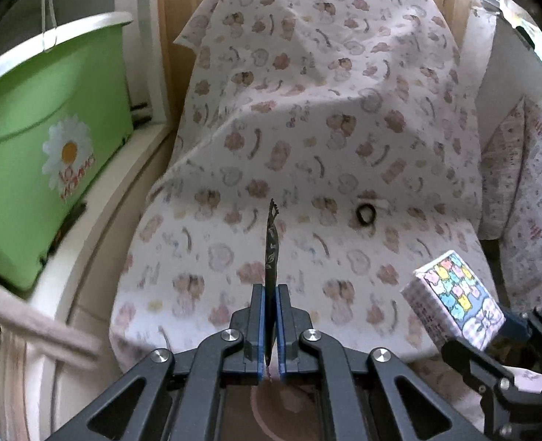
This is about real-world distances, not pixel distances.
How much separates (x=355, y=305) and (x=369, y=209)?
152 millimetres

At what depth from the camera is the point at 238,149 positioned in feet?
0.879

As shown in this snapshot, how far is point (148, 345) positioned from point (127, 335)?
0.093 feet

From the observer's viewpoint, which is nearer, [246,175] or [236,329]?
[236,329]

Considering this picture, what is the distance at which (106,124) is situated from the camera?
296 millimetres

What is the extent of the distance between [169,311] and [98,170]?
288mm

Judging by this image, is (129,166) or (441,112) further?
(129,166)

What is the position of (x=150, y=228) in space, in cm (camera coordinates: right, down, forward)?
(-16.4, 0.9, 27.7)

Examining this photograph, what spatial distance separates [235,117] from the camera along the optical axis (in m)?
0.253

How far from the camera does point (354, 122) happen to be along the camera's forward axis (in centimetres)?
24.3

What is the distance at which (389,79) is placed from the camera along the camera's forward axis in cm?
22.3

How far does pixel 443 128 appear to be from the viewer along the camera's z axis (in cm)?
25.6

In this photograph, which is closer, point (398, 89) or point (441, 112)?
point (398, 89)

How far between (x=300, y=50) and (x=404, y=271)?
347 mm

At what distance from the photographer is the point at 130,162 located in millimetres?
342

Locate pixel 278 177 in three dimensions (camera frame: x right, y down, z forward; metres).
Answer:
(0.010, -0.060, 0.311)

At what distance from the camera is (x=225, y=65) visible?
327 millimetres
